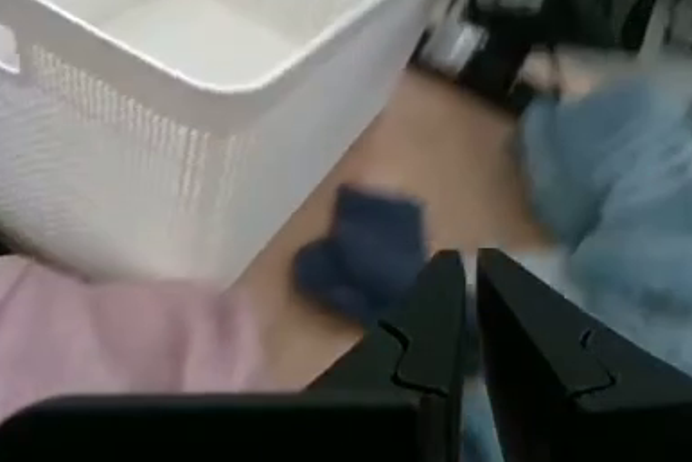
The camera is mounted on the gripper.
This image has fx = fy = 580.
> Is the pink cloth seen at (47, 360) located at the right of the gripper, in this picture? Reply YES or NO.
NO
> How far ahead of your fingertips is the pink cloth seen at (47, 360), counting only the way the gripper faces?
10.2 centimeters
